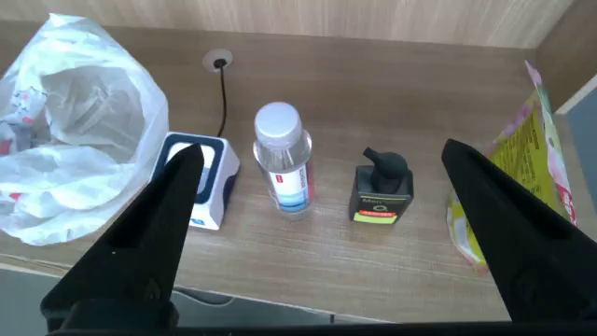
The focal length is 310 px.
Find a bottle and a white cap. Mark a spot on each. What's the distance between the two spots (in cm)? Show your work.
Bottle: pixel (283, 144), depth ≈ 26.7 cm
White cap: pixel (278, 126), depth ≈ 26.3 cm
Difference across the image ≈ 1.5 cm
Depth difference = 26.7 − 26.3 = 0.4 cm
Straight-line distance = √(difference across the image² + depth difference²) = √(1.5² + 0.4²) = 1.6 cm
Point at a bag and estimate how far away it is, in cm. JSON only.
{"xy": [84, 104], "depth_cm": 49.9}
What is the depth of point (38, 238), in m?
0.410
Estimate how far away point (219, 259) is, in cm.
41.5
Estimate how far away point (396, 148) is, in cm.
49.1
